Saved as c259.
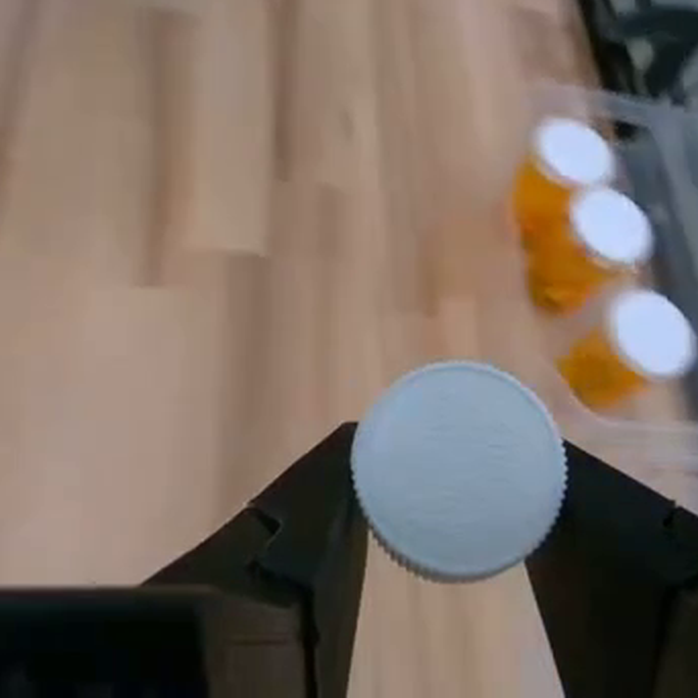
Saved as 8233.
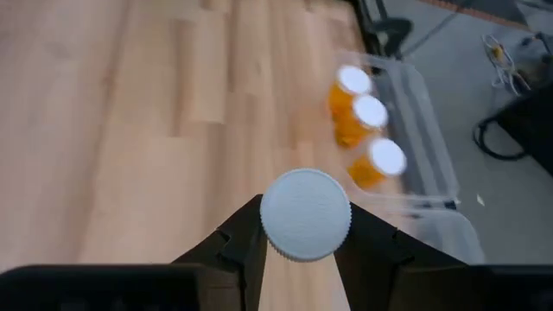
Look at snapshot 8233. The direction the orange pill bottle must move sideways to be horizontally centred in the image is left.
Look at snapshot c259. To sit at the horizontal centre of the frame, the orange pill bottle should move left.
